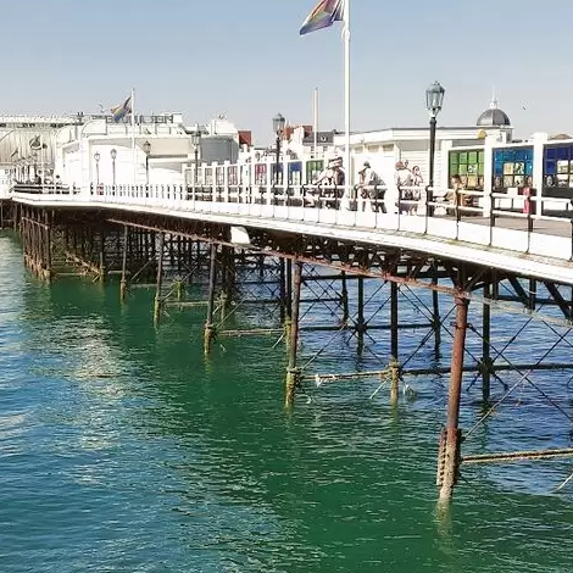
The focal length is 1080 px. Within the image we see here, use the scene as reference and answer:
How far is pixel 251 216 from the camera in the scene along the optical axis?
111 ft

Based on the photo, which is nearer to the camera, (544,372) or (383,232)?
(383,232)

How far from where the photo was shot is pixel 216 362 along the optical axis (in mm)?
36659

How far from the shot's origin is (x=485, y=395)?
30.2 meters

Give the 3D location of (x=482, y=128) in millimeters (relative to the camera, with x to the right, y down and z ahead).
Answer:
(8774, -7081, 49686)

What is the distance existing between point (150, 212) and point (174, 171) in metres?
24.6

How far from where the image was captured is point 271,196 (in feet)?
106

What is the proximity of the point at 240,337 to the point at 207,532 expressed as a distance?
22.0 metres

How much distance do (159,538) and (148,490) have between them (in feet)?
9.94

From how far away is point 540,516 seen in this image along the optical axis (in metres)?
20.4

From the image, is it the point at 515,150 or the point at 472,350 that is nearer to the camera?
the point at 515,150

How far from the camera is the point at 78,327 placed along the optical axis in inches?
1785

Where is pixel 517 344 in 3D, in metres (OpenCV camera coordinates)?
(8.57, 2.17, 40.78)

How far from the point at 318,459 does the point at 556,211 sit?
812 centimetres

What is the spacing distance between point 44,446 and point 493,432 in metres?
11.0

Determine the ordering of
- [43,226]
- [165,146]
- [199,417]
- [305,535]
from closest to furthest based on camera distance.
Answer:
[305,535] → [199,417] → [43,226] → [165,146]

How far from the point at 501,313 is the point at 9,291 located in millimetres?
26164

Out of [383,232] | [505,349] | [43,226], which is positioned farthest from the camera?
[43,226]

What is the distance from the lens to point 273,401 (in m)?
30.4

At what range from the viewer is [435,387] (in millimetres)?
32311

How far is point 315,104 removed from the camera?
41744 mm

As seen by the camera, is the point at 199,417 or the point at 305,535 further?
the point at 199,417

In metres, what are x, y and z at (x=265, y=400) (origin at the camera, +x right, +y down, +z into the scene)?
(-0.61, 3.23, 30.63)
